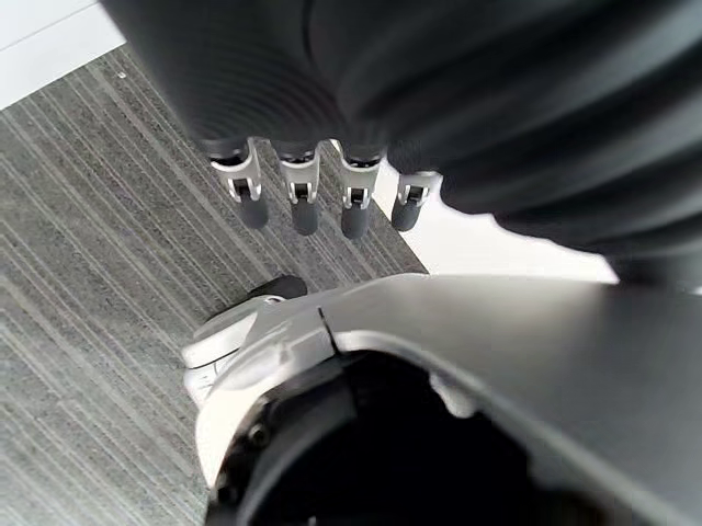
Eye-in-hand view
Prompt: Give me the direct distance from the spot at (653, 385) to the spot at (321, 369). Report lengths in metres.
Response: 0.076 m

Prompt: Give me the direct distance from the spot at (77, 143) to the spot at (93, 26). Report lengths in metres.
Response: 0.184 m

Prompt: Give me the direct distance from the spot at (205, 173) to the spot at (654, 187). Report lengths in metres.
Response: 0.627 m

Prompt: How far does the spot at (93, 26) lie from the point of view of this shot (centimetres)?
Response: 52.6 cm

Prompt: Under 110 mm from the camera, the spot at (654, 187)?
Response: yes

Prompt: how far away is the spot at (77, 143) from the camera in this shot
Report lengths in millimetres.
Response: 527 mm

